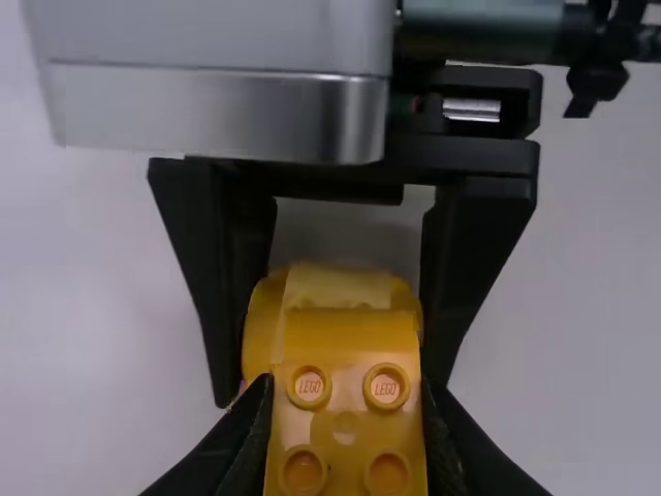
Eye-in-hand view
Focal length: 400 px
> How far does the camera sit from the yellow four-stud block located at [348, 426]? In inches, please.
3.3 in
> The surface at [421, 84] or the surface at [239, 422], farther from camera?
the surface at [421, 84]
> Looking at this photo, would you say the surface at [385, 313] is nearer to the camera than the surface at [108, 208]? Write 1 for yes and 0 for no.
1
